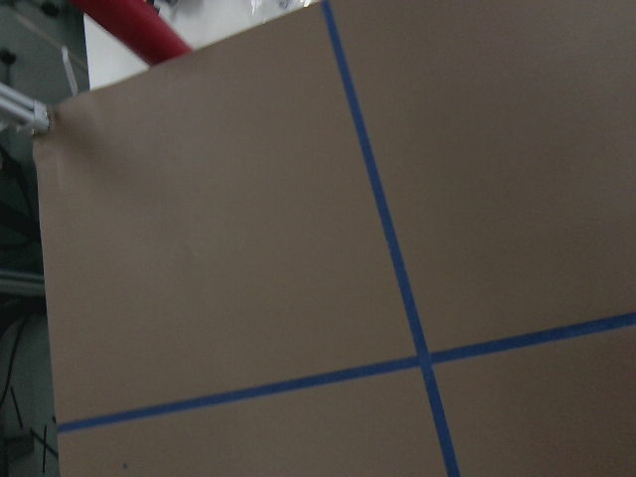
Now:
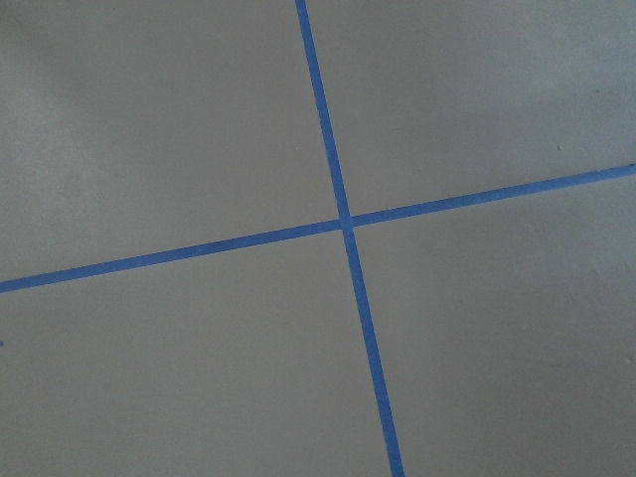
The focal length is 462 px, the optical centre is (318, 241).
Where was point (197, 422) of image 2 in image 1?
out of view
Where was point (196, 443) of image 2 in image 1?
out of view
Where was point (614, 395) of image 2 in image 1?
out of view
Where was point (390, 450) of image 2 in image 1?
out of view
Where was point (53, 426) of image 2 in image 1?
out of view
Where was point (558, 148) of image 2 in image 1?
out of view
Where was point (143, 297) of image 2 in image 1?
out of view
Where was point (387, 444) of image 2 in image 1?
out of view
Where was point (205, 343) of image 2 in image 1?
out of view
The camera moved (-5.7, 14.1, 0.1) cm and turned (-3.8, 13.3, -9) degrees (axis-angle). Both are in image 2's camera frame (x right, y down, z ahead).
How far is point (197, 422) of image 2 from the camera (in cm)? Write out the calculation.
In image 1: out of view, so can't triangulate
Estimated depth ≈ 38.5 cm
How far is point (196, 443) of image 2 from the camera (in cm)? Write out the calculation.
In image 1: out of view, so can't triangulate
Estimated depth ≈ 38.2 cm
